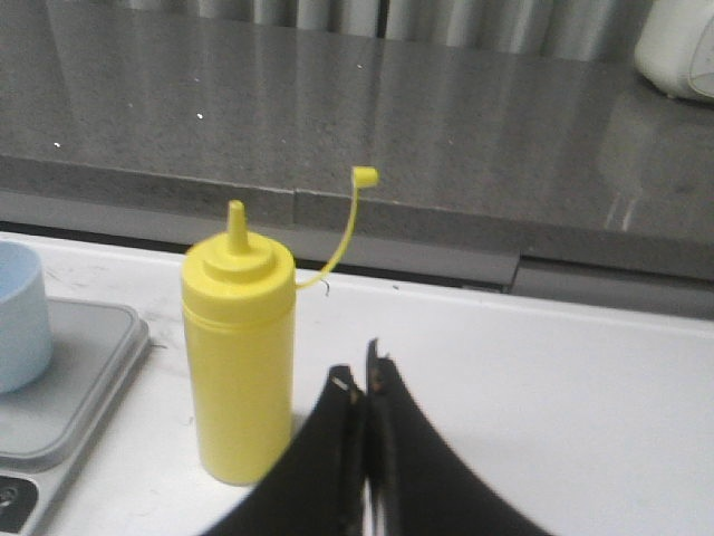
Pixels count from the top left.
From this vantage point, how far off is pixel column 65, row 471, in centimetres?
34.4 cm
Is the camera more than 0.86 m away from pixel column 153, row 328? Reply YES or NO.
NO
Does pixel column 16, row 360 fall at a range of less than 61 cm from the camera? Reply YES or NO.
YES
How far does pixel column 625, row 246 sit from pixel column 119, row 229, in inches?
19.5 in
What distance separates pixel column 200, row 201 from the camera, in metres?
0.529 m
